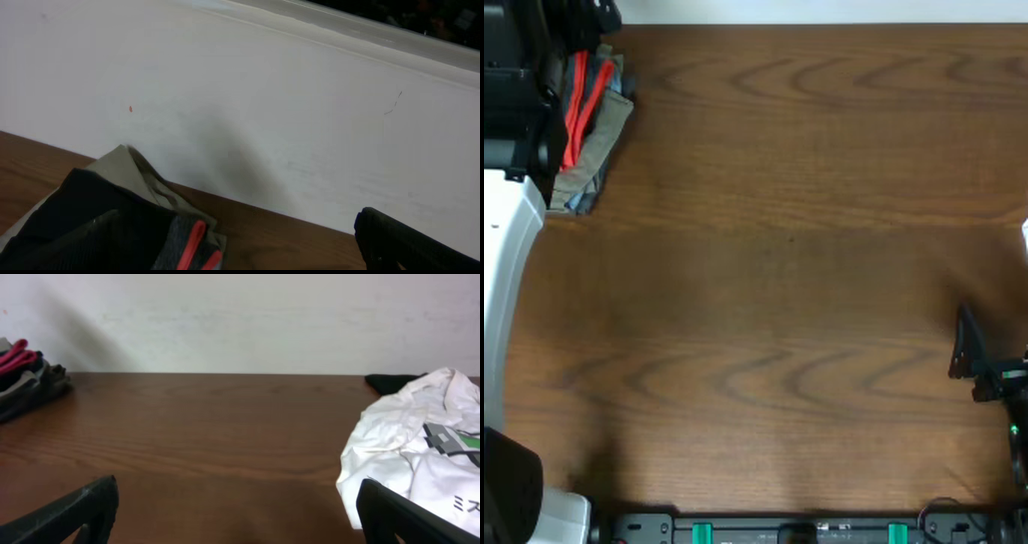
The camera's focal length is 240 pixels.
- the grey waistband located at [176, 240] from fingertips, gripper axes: 0.085 meters left, 0.191 meters down, 0.154 meters forward
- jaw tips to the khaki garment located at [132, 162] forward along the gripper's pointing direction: 0.266 meters
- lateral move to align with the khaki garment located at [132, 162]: 0.179 meters left
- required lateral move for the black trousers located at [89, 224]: left
